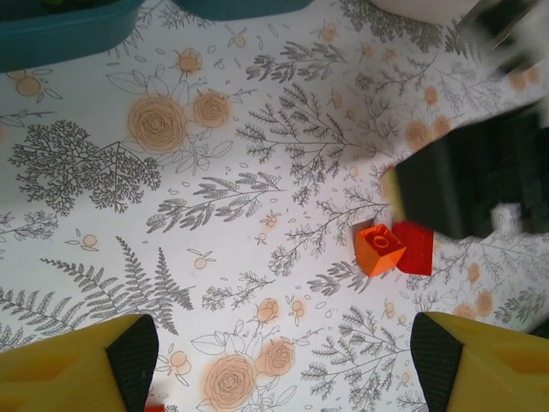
Question: Please give distance of the spot at (x=129, y=148) from the orange brick at (x=380, y=249). Answer in a sentence.
Answer: The spot at (x=129, y=148) and the orange brick at (x=380, y=249) are 0.213 metres apart.

Question: Please give distance of the red brick at (x=415, y=249) from the spot at (x=262, y=177). Answer in a sentence.
Answer: The red brick at (x=415, y=249) and the spot at (x=262, y=177) are 0.156 metres apart.

Question: Please give distance of the spot at (x=109, y=343) from the spot at (x=159, y=98). Answer in a sentence.
Answer: The spot at (x=109, y=343) and the spot at (x=159, y=98) are 0.204 metres apart.

Question: Please give distance of the spot at (x=477, y=112) from the spot at (x=468, y=27). Answer in a sentence.
Answer: The spot at (x=477, y=112) and the spot at (x=468, y=27) are 0.258 metres apart.

Question: I want to know how far the spot at (x=129, y=148) is from the camera. Answer in a sentence.
Answer: Looking through the camera, the spot at (x=129, y=148) is about 0.227 metres away.

